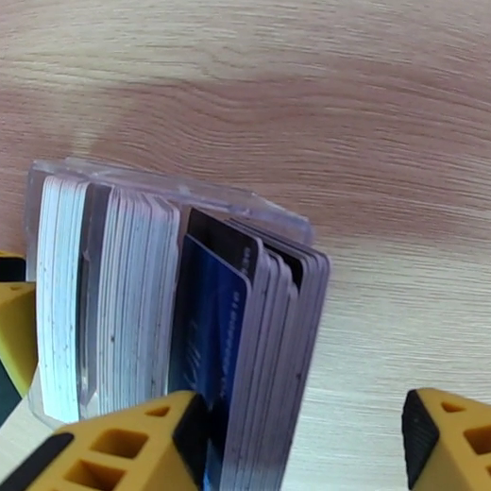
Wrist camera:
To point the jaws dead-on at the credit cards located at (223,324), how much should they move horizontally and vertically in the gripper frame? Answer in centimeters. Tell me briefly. The gripper should go 2.0 centimeters left and 2.4 centimeters up.
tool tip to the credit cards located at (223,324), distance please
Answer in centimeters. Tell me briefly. Around 3.2 centimeters, I'd say.
